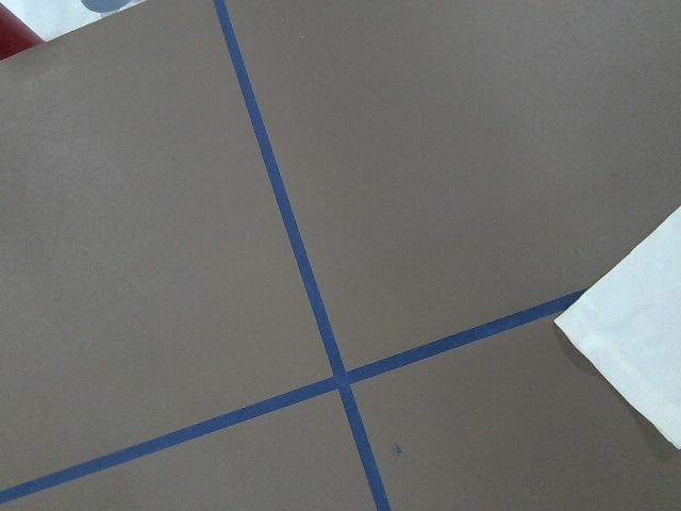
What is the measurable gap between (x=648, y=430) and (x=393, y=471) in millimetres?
186

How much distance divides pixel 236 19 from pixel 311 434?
376 millimetres

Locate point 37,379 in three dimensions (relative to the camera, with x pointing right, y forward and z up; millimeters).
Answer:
(-258, 420, -103)

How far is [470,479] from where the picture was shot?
0.363m

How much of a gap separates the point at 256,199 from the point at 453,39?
0.725 feet

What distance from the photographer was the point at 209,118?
1.466ft

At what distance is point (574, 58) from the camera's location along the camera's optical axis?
41.5 centimetres

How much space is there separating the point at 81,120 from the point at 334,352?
321 millimetres

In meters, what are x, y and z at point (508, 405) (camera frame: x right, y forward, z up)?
(0.125, 0.370, -0.110)

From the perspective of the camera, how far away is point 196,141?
444 mm

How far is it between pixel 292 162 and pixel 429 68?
0.144 meters

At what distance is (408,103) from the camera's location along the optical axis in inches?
16.76

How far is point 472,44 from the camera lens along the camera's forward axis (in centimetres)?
42.9

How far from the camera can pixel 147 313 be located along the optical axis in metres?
0.418

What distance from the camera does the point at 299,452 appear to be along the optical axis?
1.253ft

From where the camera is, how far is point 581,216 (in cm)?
38.9

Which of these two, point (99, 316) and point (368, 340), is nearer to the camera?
point (368, 340)

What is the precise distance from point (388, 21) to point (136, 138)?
0.825ft

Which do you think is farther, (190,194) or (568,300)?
(190,194)

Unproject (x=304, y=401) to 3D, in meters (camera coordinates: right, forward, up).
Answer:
(-0.028, 0.389, -0.113)

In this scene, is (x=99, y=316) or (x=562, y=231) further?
(x=99, y=316)
